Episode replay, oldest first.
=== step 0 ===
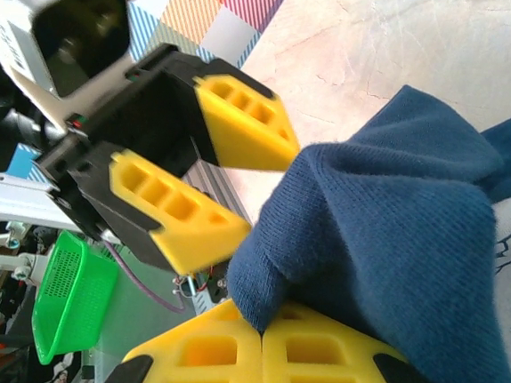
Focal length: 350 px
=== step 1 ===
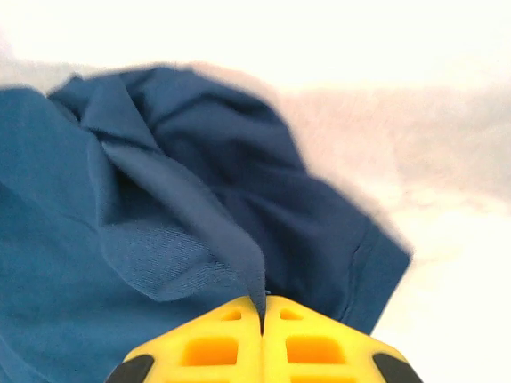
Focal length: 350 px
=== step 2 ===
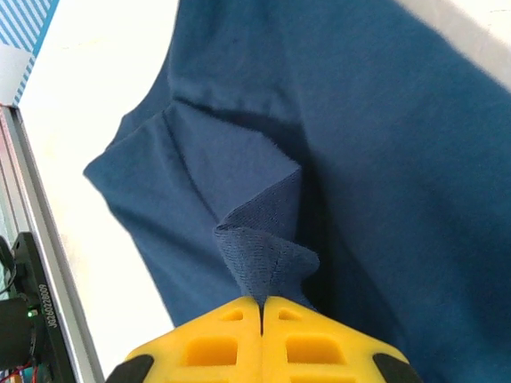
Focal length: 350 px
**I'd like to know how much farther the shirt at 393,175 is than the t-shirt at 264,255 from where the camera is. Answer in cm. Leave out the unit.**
3.7

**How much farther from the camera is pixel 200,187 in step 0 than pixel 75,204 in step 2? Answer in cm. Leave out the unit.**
32.5

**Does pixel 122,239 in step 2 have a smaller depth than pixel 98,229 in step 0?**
nope

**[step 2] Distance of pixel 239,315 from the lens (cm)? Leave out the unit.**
8.2

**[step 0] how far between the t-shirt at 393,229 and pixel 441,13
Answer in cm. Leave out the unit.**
38.8

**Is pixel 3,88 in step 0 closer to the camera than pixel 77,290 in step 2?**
yep

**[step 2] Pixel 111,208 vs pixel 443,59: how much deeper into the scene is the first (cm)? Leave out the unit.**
10.5

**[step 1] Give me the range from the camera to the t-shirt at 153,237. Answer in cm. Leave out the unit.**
13.8

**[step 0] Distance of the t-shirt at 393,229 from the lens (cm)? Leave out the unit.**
6.2

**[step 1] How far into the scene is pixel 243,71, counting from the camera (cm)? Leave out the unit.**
22.3

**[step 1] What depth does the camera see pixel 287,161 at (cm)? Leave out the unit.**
19.5

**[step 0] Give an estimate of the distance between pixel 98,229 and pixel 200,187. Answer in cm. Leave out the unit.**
46.2

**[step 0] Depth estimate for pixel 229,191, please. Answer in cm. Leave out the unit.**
56.4

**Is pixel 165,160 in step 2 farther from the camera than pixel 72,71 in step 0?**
yep

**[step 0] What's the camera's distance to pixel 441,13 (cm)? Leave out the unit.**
35.5

